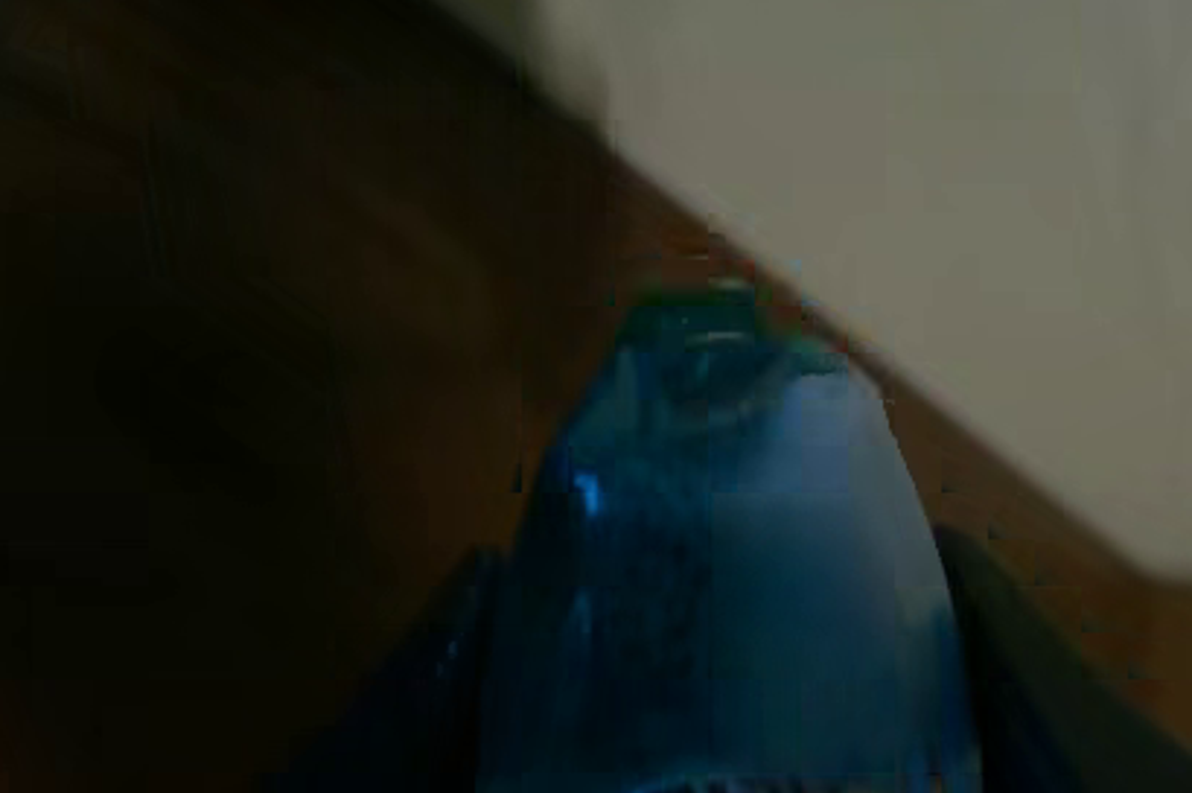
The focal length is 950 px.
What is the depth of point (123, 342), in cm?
18.0
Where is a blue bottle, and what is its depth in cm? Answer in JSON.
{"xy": [730, 645], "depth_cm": 6.9}
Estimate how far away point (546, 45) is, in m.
0.236
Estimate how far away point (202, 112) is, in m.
0.196
